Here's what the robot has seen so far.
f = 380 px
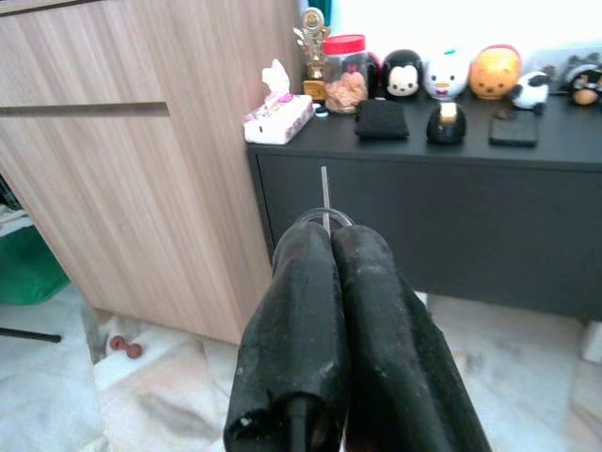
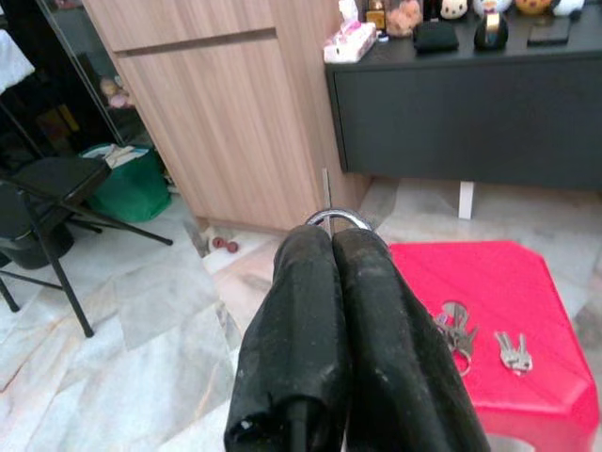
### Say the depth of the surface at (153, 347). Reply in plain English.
That's 111.1 cm.

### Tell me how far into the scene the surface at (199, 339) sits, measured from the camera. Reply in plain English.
Estimated at 109.6 cm.

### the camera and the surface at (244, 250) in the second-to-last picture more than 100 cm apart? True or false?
False

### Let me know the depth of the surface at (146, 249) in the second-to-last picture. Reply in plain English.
About 84.7 cm from the camera.

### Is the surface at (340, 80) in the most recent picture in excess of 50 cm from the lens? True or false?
True

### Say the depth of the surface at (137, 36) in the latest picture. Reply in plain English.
About 97.3 cm.

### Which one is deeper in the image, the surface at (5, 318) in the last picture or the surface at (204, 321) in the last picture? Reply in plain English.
The surface at (5, 318) in the last picture is further away.

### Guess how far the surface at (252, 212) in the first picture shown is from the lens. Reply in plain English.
Looks like 85.9 cm.

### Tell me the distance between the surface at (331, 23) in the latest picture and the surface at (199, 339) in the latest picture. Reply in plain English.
Around 95.8 cm, point to point.

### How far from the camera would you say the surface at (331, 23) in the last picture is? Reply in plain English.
Around 101.1 cm.

